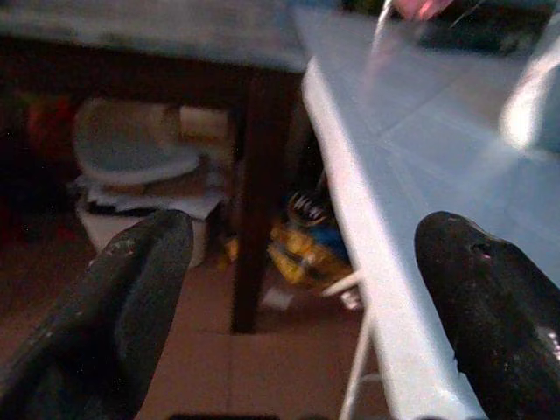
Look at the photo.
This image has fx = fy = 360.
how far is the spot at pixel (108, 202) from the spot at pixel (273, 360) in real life It comes to 54.9 centimetres.
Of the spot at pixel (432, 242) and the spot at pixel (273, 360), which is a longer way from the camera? the spot at pixel (273, 360)
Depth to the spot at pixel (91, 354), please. The camera is 5.8 centimetres from the spot at pixel (91, 354).
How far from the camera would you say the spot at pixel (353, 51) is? Looks like 45.5 centimetres.
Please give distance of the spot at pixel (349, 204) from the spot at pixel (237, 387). Around 69.4 centimetres, point to point.
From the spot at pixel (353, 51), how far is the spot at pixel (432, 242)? That's roughly 42.2 centimetres.
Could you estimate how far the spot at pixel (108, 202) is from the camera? Looks like 85.5 centimetres.
